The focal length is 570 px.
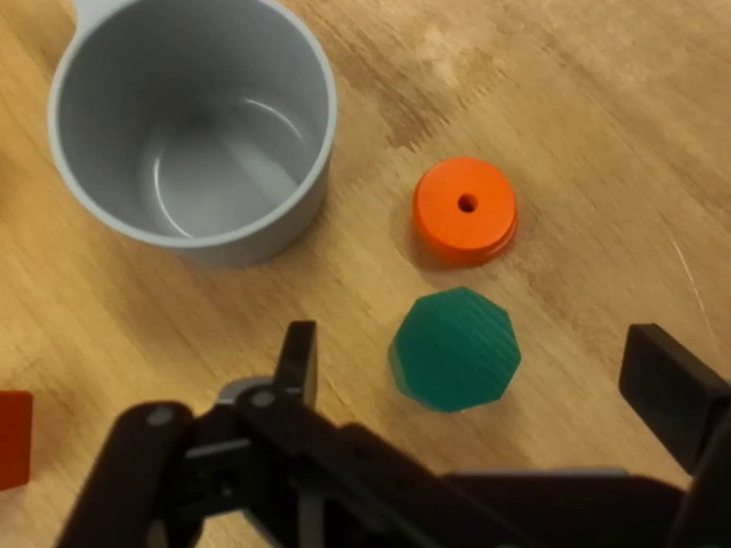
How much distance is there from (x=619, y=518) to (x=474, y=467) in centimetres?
12.6

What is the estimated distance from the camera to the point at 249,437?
4.33 inches

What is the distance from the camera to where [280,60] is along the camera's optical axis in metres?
0.20

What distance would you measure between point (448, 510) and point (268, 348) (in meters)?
0.15

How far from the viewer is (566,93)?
23.8cm

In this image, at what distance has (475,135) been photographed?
23.4cm

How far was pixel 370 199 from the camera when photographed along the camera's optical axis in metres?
0.23

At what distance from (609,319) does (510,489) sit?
146mm

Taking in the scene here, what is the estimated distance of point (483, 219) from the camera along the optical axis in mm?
205

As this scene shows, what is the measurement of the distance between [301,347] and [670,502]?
8.1 centimetres

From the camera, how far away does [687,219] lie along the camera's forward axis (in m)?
0.23

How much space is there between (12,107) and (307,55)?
135mm

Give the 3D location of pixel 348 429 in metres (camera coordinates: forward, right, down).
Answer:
(0.098, -0.003, 0.027)

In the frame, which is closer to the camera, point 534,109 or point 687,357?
point 687,357

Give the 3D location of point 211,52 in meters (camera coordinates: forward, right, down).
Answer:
(0.200, -0.054, -0.077)

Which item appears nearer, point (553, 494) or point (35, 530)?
point (553, 494)

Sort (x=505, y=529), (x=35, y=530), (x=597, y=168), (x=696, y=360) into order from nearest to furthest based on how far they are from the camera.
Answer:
1. (x=505, y=529)
2. (x=696, y=360)
3. (x=35, y=530)
4. (x=597, y=168)

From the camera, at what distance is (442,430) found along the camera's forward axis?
0.21 m

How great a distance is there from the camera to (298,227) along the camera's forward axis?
0.20m

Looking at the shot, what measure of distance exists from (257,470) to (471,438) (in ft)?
0.38

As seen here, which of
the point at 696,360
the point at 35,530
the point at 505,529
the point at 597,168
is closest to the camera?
the point at 505,529

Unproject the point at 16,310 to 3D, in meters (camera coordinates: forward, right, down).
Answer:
(0.216, -0.132, 0.014)

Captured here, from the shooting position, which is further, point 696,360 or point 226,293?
point 226,293
